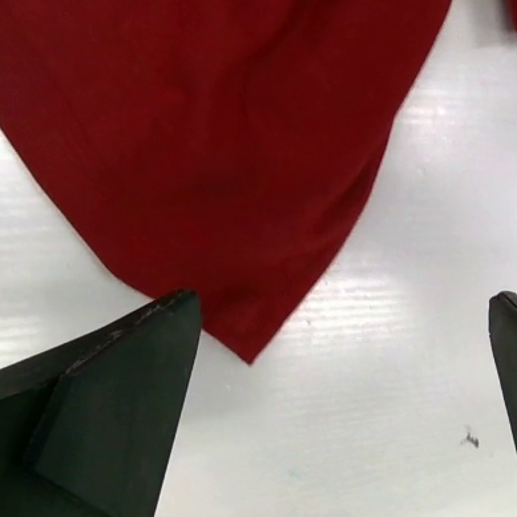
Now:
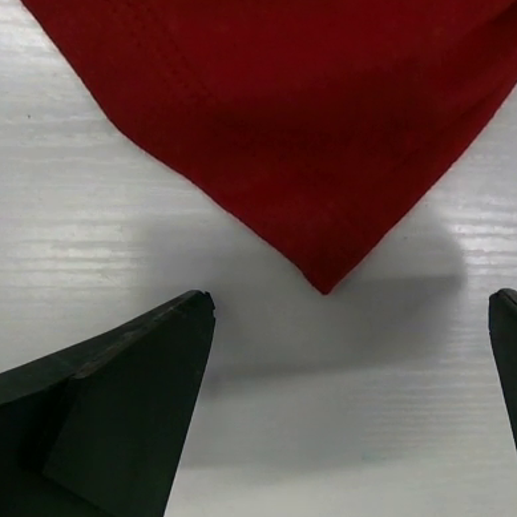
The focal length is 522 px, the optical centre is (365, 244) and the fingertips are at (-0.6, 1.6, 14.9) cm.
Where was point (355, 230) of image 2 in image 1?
[269, 309]
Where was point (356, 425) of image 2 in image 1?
[281, 455]
